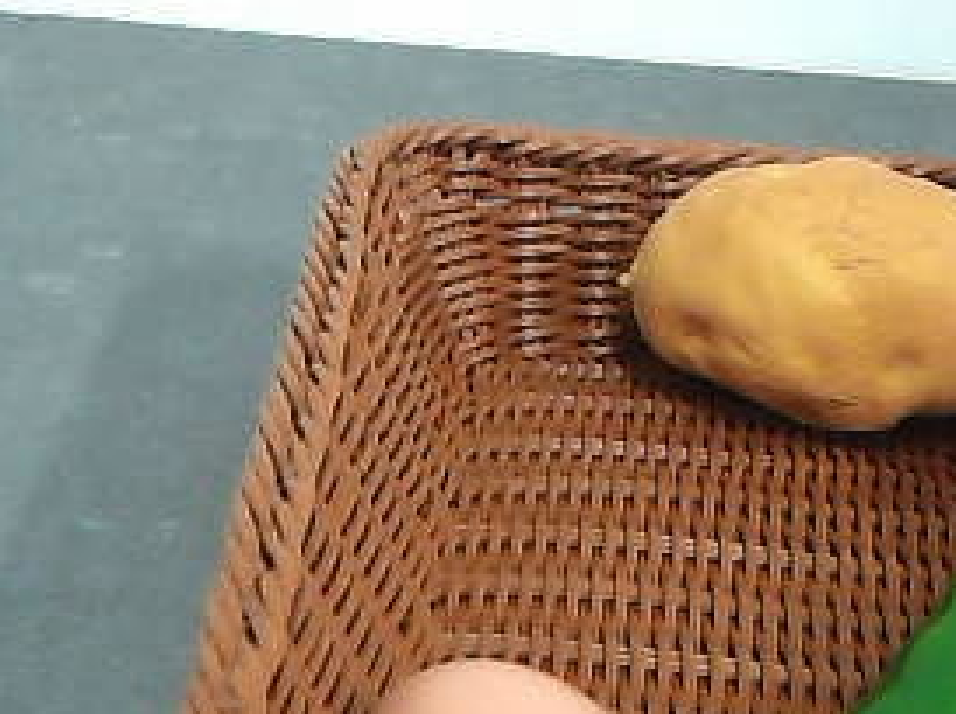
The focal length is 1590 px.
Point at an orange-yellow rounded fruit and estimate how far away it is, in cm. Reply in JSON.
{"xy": [838, 288], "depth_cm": 36.7}
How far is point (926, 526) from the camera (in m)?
0.380
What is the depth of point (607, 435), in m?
0.406
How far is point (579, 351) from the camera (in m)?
0.438
